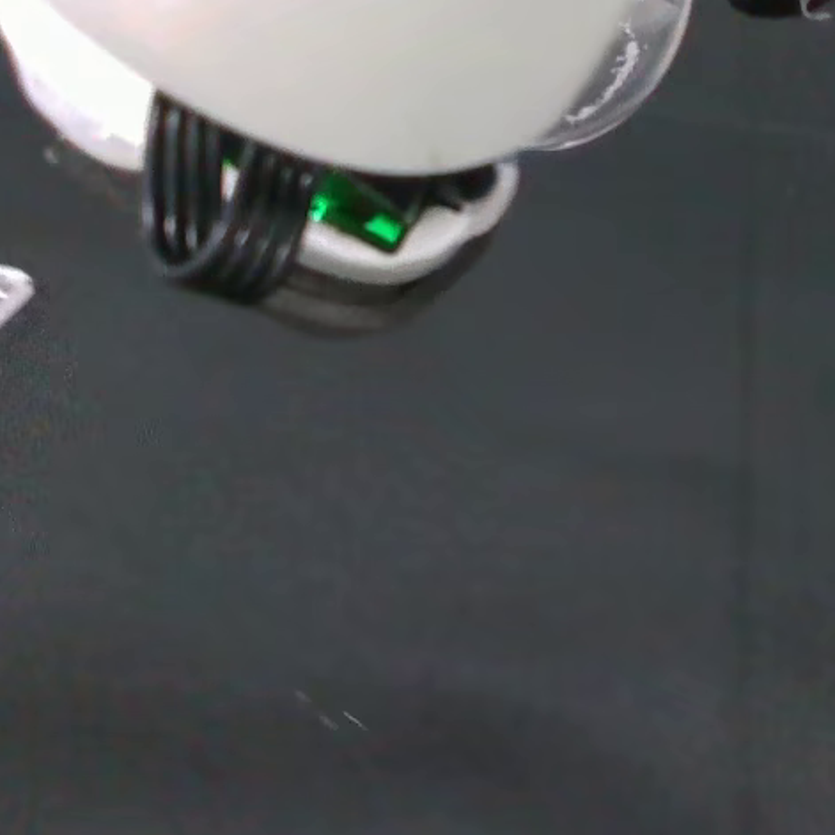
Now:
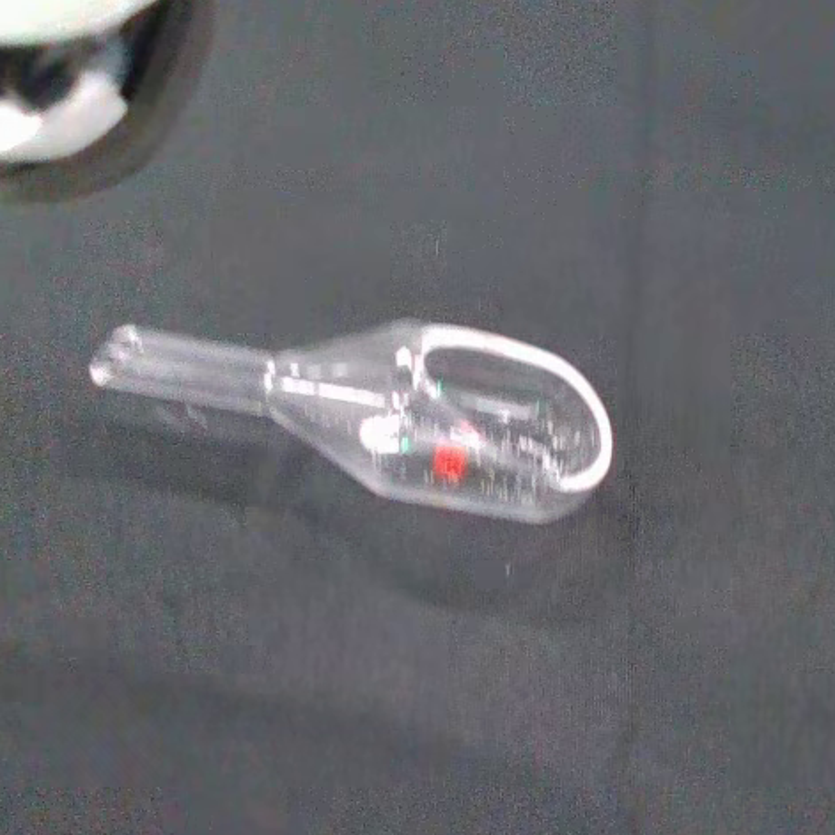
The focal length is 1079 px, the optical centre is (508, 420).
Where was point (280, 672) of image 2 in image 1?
out of view
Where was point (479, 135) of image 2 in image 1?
[596, 413]
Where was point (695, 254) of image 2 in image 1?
[803, 517]
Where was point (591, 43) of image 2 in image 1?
[696, 313]
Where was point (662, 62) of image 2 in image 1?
[763, 326]
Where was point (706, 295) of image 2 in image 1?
[815, 559]
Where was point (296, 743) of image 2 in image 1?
out of view
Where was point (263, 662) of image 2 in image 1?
out of view
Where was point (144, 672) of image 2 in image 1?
out of view
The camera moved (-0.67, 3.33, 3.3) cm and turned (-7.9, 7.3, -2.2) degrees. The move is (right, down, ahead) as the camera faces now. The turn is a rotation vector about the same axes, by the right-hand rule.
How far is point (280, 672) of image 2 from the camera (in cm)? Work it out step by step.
In image 1: out of view, so can't triangulate
Depth by eye ≈ 20.5 cm
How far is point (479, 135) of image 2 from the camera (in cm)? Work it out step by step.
In image 1: (596, 413)
Lens distortion: small
Without the rotation = (596, 413) rotated by (7.9, -7.3, 2.2) degrees = (461, 264)
Shift in y = 264 - 135 = 129 px
Pixels from centre = 264 - 420 = -156 px
Depth = (focal length × move down - pixels from centre × move ahead) / shift = (1079 × 3.33 - (-156) × 3.3) / 129 = (3593.07 - (-514.8)) / 129 = 4107.87 / 129 = 31.8 cm
